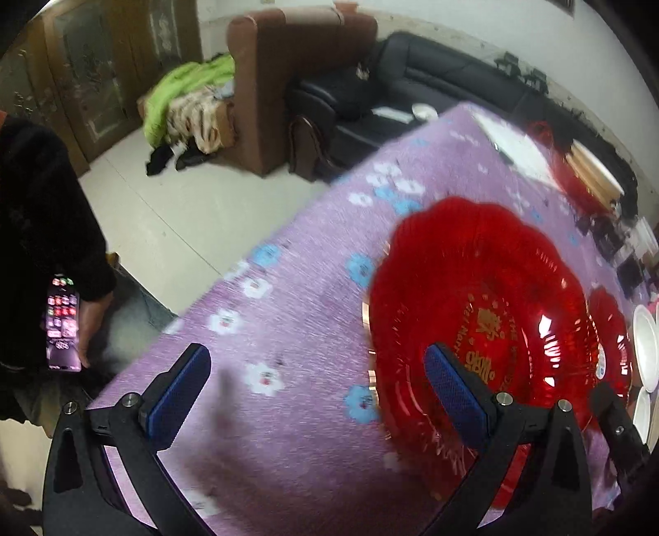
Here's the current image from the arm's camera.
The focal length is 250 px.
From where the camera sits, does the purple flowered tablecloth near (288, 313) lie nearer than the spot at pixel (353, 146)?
Yes.

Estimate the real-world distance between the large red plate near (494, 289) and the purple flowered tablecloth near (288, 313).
0.153 m.

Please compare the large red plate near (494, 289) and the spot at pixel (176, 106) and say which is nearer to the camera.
The large red plate near (494, 289).

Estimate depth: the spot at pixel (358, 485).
0.096 m.

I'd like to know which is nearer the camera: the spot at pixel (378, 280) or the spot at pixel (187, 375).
The spot at pixel (187, 375).

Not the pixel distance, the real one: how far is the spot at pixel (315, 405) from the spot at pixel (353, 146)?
1.052 m.

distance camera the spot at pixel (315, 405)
0.119 m.

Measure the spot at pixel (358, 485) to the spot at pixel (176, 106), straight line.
1.888 m.

